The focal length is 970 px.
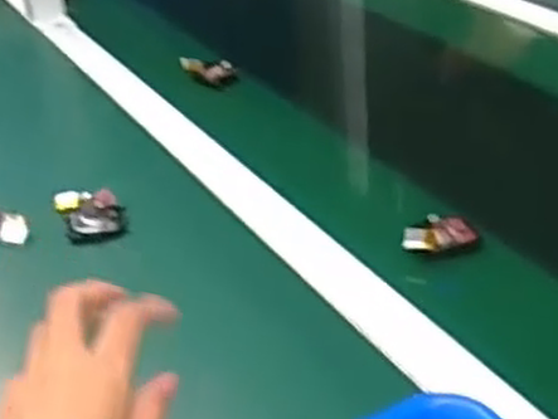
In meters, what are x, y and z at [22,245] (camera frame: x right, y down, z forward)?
(-0.201, 0.029, 0.754)

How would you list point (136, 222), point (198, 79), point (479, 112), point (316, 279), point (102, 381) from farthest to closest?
1. point (479, 112)
2. point (198, 79)
3. point (136, 222)
4. point (316, 279)
5. point (102, 381)

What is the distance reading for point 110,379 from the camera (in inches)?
17.60

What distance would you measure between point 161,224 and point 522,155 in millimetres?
1172

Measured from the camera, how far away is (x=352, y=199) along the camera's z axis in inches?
31.31

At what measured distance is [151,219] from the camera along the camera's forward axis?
0.756 meters

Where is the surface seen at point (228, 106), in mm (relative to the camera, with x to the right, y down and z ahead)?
(-50, -102, 953)

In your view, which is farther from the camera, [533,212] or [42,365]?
[533,212]

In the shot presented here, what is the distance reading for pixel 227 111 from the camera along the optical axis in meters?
0.949

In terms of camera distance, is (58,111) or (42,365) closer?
(42,365)

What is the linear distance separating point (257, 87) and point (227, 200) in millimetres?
258

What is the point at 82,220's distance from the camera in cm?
75.5

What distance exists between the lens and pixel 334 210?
777mm

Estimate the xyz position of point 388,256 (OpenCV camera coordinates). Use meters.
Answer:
(0.080, 0.034, 0.712)

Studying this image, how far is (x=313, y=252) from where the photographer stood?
704 mm

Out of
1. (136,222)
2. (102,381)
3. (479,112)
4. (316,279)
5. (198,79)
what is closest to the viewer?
(102,381)

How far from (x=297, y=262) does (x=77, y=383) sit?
0.275 metres

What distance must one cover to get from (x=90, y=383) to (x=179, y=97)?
0.555 m

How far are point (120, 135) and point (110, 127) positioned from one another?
0.036 meters

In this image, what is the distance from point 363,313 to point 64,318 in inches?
9.24

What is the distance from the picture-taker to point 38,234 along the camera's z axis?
0.756 m

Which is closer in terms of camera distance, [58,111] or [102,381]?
[102,381]

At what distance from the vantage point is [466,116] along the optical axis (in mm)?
1794
